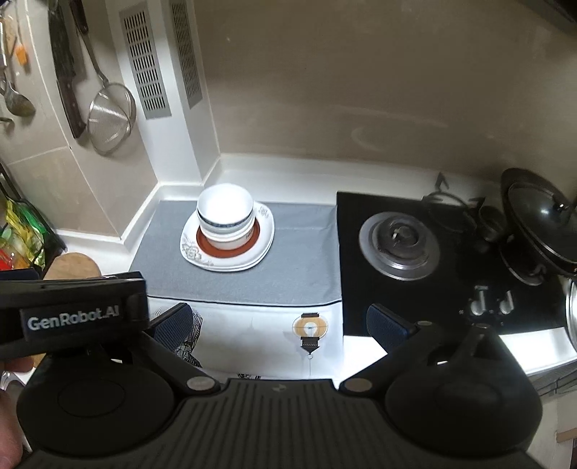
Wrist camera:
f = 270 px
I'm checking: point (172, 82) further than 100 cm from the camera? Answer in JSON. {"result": false}
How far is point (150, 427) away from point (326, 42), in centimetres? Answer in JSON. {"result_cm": 70.0}
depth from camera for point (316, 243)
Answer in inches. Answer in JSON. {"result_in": 24.0}
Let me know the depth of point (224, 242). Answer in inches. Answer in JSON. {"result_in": 22.4}
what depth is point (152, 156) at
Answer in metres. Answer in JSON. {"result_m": 0.656}
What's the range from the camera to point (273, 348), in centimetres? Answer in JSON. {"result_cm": 46.0}
